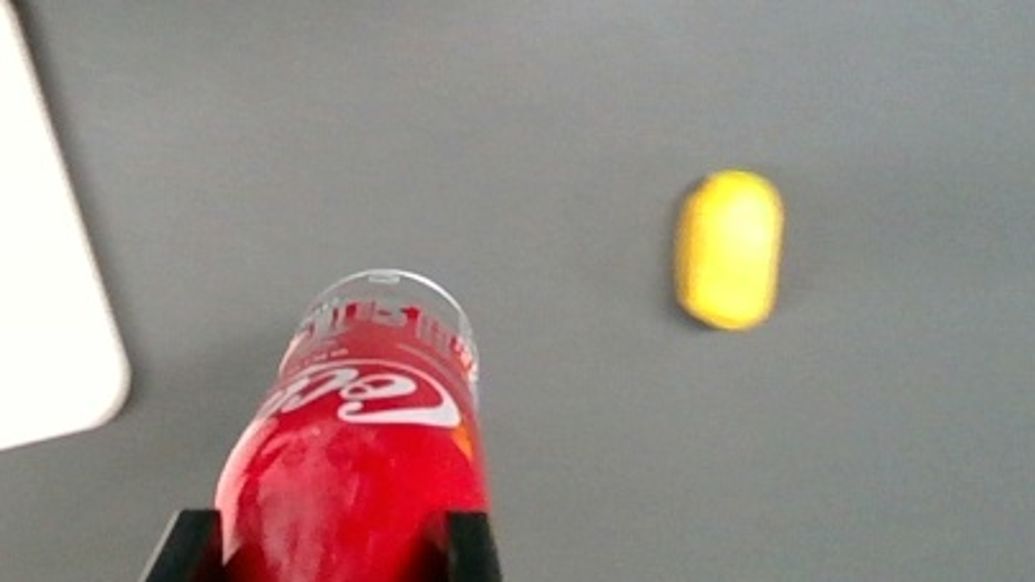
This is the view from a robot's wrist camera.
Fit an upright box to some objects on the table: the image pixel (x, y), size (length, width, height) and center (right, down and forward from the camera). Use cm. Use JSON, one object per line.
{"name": "yellow capsule-shaped object", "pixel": [728, 232], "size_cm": [7.8, 4.7, 4.8], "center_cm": [10.5, -2.6, 53.5]}

